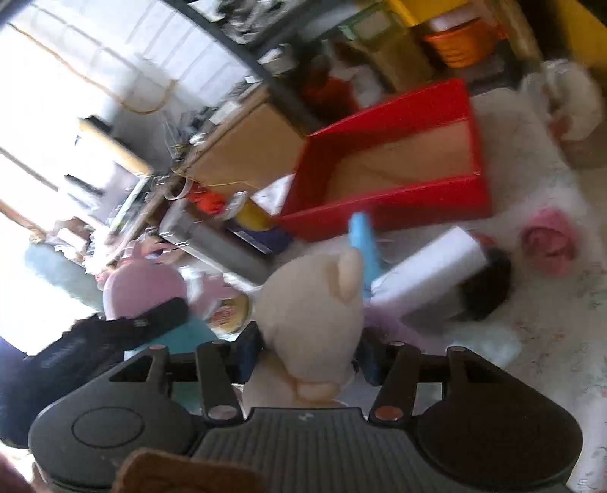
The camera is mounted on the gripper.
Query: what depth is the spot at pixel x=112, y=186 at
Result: 129.2 cm
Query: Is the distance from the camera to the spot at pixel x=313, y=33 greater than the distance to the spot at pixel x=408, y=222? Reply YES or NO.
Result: YES
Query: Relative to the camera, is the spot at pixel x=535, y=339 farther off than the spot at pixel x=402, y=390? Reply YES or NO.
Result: YES
